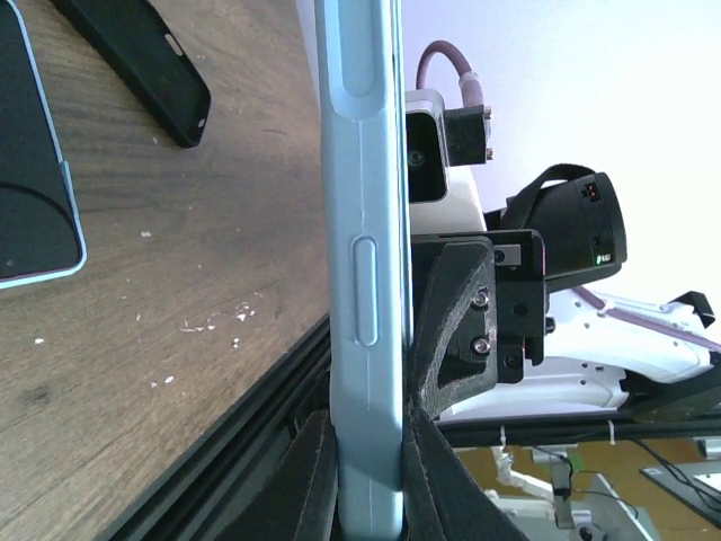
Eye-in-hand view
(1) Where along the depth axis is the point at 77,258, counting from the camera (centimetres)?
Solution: I'd say 24.5cm.
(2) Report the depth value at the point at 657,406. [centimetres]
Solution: Approximately 42.4cm.
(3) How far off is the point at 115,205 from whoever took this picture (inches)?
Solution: 11.5in, roughly.
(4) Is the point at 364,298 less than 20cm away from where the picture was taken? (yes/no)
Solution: yes
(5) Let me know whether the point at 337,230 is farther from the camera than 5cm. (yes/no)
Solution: yes
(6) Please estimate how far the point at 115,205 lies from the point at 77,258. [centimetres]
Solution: About 6.0cm, straight-line.
